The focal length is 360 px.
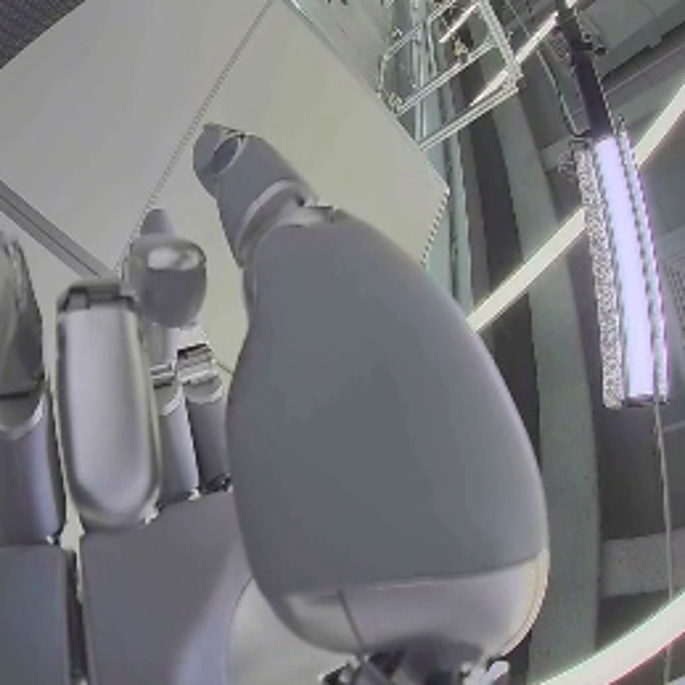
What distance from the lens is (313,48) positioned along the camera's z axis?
1089 mm

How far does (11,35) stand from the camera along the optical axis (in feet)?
0.53

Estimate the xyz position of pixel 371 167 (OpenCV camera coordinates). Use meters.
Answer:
(0.122, -0.515, 1.276)

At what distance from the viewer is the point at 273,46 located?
104.2 cm

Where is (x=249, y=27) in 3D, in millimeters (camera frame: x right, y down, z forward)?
(-285, -865, 997)

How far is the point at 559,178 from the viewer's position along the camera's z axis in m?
2.47

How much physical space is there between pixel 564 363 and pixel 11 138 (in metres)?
3.05

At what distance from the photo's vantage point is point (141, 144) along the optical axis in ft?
3.02

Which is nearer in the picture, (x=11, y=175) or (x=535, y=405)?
(x=11, y=175)

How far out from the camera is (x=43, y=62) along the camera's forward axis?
2.211ft

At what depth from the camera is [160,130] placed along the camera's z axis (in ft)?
3.10

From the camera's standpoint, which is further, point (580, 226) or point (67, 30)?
point (580, 226)

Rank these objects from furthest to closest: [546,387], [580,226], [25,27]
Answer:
[546,387]
[580,226]
[25,27]

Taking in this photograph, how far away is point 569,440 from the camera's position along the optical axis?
2121mm

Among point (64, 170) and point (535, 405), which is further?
point (535, 405)

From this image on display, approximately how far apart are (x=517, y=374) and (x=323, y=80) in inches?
82.17

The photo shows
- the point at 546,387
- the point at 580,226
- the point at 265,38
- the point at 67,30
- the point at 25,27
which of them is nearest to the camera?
the point at 25,27

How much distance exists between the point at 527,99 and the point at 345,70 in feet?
8.43

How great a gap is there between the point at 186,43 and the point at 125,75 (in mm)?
223

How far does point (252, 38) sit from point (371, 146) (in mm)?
538

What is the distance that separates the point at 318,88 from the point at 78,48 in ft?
2.74

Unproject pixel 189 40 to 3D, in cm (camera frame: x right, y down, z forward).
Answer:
(-47.6, -79.2, 91.5)

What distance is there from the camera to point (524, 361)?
2.47 meters
